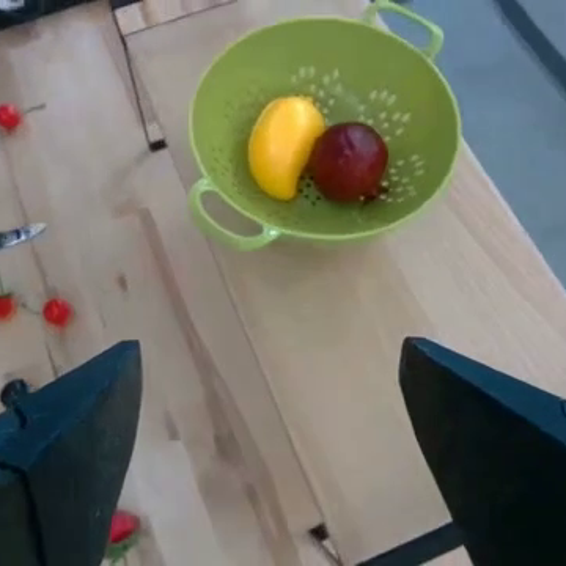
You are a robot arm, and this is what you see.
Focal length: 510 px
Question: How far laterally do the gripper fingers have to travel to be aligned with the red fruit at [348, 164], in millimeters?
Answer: 55 millimeters to the right

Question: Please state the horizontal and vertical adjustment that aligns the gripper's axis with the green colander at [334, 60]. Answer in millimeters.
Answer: 53 millimeters to the right, 73 millimeters up

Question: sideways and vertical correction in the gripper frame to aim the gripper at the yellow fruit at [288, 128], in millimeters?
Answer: 22 millimeters to the right, 33 millimeters up

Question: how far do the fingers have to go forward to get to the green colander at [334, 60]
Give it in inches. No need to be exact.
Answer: 10 inches

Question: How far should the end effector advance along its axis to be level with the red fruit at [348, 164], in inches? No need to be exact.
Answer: 8 inches

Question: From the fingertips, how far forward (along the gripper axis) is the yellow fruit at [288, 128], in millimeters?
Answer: 231 millimeters

